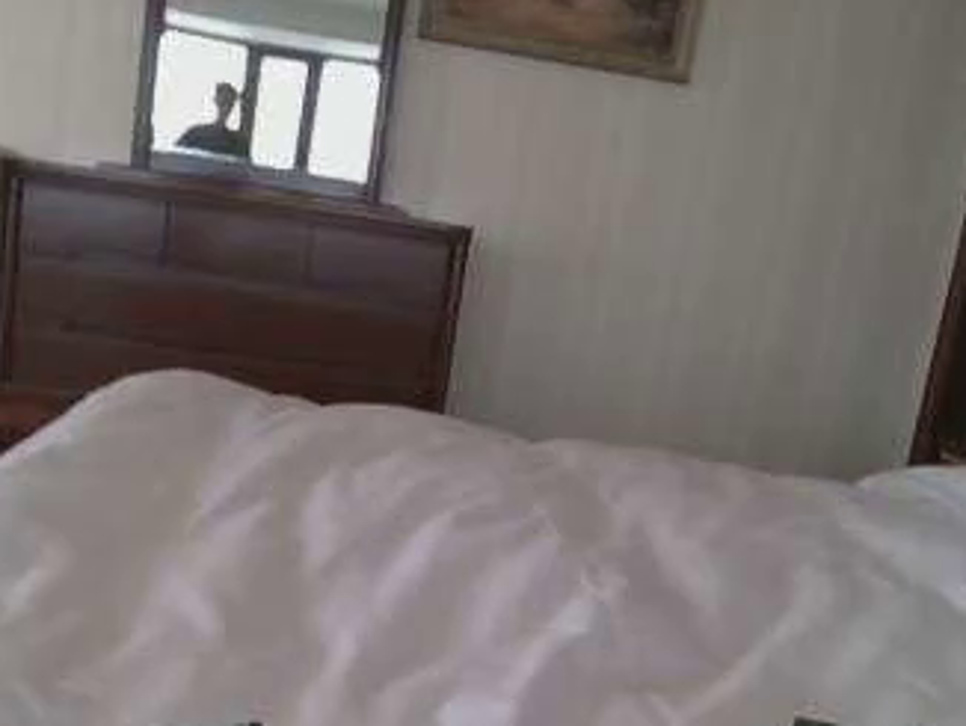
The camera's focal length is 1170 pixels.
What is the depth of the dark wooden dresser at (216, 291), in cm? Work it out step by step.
Actual span: about 112.1 cm
Edge pixels: (4, 271), (456, 314)
Span in the image = sqrt((456 - 4)^2 + (314 - 271)^2) = 454 px
Depth = focal length * actual span / span in the image = 1170 * 112.1 / 454 = 288.9 cm
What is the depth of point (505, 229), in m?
3.46
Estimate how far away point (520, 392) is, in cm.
357.1
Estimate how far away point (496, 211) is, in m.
3.44
